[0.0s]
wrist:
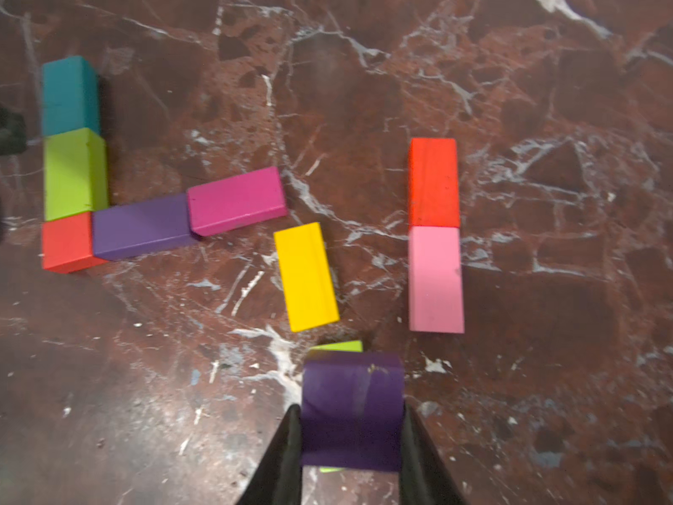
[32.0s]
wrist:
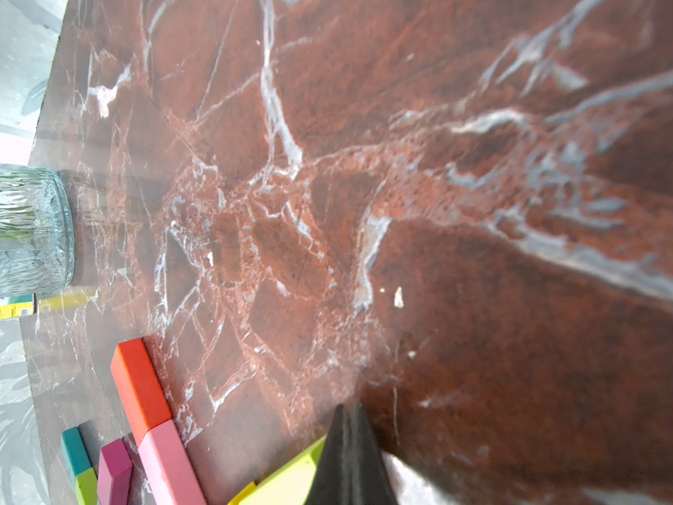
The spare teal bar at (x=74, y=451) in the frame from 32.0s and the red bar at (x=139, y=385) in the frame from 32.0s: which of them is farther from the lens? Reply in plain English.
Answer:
Between the red bar at (x=139, y=385) in the frame from 32.0s and the spare teal bar at (x=74, y=451) in the frame from 32.0s, the one that lies farther from the camera is the spare teal bar.
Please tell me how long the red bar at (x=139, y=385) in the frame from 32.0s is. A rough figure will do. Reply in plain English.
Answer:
The estimate for the length of the red bar at (x=139, y=385) in the frame from 32.0s is 58mm.
